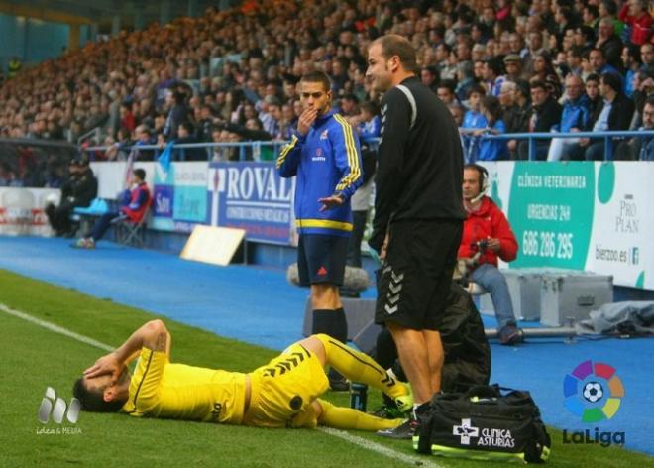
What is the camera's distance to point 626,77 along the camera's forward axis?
1700cm

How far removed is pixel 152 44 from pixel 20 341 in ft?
93.9

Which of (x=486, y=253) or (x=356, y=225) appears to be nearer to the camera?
(x=486, y=253)

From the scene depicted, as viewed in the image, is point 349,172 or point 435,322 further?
point 349,172

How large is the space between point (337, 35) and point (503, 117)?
33.0ft

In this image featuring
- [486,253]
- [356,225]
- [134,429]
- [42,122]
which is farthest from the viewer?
[42,122]

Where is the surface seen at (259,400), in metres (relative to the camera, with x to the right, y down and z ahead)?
(-0.36, 0.89, 7.61)

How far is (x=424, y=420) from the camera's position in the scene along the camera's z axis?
280 inches

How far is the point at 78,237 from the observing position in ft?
102

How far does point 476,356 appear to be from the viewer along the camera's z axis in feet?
27.9

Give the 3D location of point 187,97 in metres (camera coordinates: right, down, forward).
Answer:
(-2.98, -2.92, 30.41)

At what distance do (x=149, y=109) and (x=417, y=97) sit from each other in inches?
996

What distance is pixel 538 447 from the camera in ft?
22.8

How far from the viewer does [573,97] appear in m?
16.1

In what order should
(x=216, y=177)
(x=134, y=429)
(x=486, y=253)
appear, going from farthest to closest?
(x=216, y=177) > (x=486, y=253) > (x=134, y=429)

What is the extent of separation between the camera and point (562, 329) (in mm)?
13250

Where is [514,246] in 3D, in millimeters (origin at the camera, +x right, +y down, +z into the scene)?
(1714, 113, 12945)

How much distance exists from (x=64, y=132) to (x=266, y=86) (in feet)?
43.9

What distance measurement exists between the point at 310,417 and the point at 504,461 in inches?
49.6

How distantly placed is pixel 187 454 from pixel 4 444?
36.1 inches

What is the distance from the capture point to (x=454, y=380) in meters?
8.38

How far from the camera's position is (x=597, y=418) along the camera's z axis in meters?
8.63

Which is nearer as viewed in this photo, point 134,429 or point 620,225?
point 134,429
